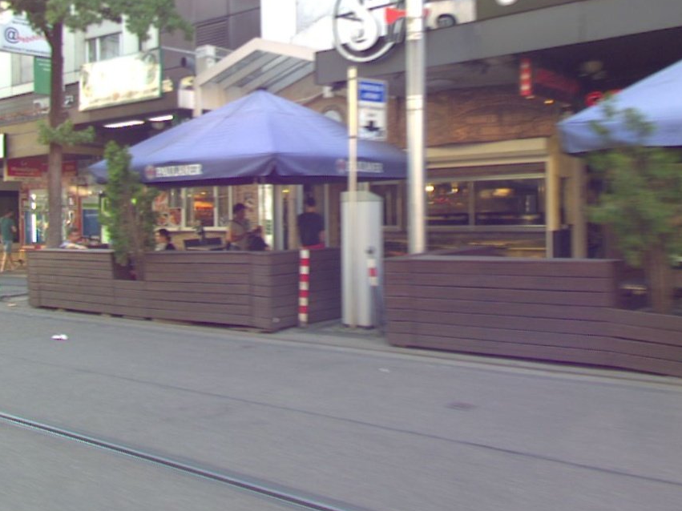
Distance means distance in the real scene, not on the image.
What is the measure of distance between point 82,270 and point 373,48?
5829mm

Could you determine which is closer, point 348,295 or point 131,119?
point 348,295

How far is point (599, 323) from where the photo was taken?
7537 millimetres

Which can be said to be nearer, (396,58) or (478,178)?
(396,58)

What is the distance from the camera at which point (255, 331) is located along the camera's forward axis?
10.2 m

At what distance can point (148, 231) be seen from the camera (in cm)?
1198

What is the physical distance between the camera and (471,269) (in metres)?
8.35

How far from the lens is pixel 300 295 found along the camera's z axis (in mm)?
10156

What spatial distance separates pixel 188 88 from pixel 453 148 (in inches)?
210

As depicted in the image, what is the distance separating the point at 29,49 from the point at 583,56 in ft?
50.9

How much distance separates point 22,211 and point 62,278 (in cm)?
1184

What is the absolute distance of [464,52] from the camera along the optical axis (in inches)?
443

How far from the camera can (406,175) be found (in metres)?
12.8

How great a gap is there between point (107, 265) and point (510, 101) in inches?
273

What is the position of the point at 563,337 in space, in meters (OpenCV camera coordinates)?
(2.11, 0.75, 7.75)

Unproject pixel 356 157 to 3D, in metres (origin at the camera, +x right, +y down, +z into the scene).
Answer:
(0.21, -1.40, 11.67)

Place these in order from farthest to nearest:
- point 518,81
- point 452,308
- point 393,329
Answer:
point 518,81, point 393,329, point 452,308

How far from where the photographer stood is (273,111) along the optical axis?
12.0 meters

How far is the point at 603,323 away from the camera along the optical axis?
7.49m

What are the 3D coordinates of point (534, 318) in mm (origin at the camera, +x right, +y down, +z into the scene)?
(1870, 587, 7908)

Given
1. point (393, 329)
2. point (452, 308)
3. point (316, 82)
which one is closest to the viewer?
point (452, 308)

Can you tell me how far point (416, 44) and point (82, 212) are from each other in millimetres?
13717

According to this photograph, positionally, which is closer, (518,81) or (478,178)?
(518,81)
